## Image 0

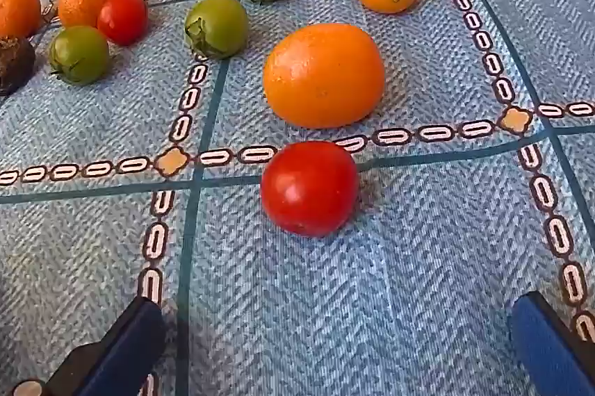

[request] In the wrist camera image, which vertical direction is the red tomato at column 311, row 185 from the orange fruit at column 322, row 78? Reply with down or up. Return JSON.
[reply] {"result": "down"}
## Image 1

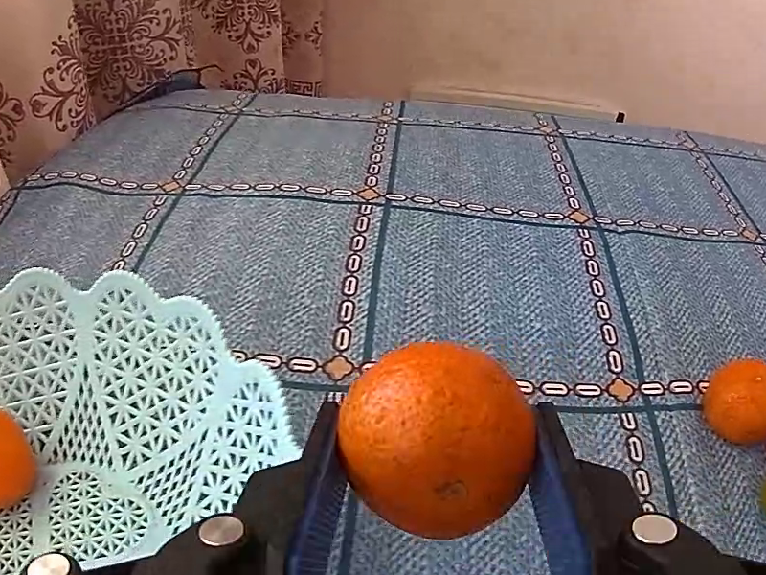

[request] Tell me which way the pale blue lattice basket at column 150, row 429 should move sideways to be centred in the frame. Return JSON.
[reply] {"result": "right"}
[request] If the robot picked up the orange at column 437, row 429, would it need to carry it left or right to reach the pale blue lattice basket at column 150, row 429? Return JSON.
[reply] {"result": "left"}
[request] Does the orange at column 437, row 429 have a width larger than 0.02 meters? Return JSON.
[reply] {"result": true}
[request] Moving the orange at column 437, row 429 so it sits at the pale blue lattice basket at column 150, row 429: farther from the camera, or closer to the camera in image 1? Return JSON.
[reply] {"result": "farther"}
